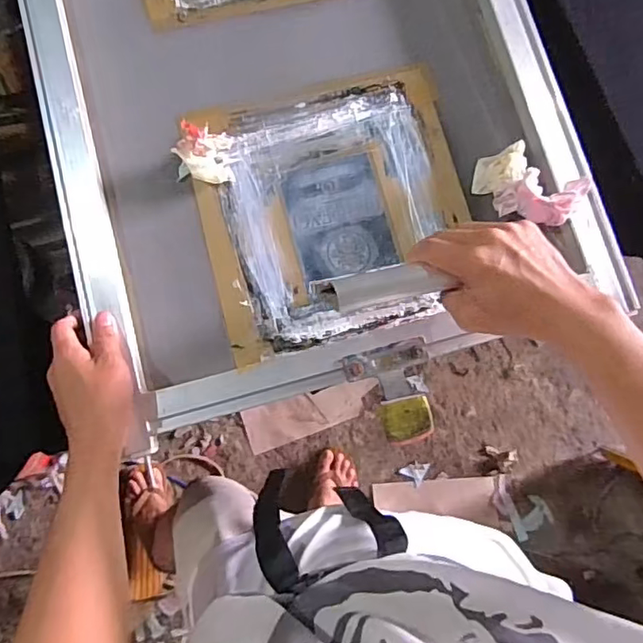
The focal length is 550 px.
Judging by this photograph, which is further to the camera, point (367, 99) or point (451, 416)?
point (451, 416)

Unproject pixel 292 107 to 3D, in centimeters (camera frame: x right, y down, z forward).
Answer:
(-3.3, -23.9, 58.7)

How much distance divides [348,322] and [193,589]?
1.088 ft

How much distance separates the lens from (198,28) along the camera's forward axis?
0.589m

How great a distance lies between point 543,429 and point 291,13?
122.3cm

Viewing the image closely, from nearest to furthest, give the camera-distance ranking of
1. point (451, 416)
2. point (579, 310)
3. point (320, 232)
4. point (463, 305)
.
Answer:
point (579, 310), point (463, 305), point (320, 232), point (451, 416)

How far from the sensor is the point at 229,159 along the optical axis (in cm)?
57.4

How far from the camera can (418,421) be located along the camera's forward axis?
515 mm

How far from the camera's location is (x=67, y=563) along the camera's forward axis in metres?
0.412

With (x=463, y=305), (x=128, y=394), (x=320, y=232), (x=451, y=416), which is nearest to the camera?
(x=463, y=305)

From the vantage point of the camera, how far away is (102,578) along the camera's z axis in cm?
41.7

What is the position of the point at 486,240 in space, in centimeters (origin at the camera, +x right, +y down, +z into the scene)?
(12.3, -6.2, 40.9)

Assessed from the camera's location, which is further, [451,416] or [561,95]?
[451,416]

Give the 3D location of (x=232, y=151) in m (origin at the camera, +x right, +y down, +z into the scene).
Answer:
(-0.097, -0.186, 0.575)

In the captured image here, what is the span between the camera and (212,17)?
591mm

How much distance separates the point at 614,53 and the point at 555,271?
1.984 feet

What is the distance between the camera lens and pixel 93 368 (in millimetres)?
474

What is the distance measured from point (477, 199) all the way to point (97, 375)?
1.372ft

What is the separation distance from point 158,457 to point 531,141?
113.7 cm

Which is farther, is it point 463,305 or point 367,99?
point 367,99

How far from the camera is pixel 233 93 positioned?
611 millimetres

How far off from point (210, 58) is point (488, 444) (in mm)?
1198

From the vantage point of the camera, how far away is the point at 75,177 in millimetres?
541
